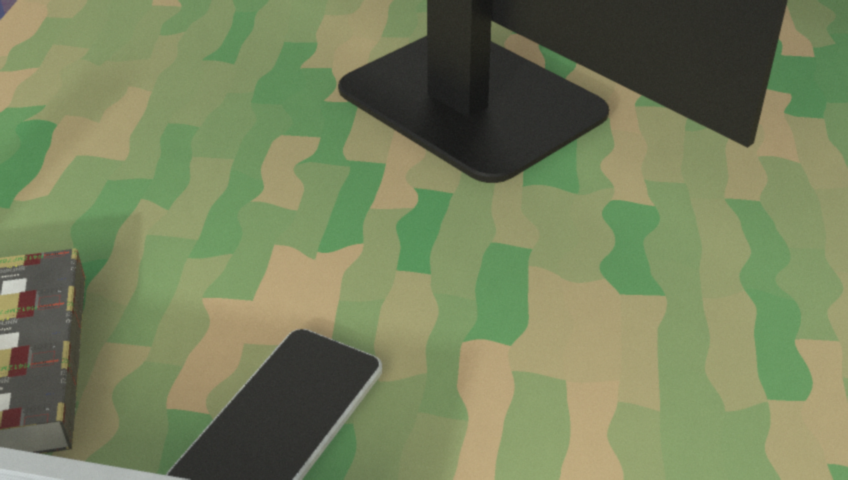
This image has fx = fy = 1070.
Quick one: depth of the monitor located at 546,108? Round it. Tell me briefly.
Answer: Roughly 98 centimeters from the viewpoint.
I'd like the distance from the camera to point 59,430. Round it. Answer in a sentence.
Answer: Point 59,430 sits about 69 centimeters away.
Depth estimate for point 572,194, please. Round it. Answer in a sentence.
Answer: I'd say 90 centimeters.
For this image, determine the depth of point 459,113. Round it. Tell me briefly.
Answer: Roughly 97 centimeters.
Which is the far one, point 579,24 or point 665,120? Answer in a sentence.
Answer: Point 665,120 is farther.
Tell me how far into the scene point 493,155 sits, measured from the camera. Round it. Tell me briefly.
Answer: About 92 centimeters from the camera.
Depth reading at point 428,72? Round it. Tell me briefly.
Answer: Roughly 98 centimeters from the viewpoint.
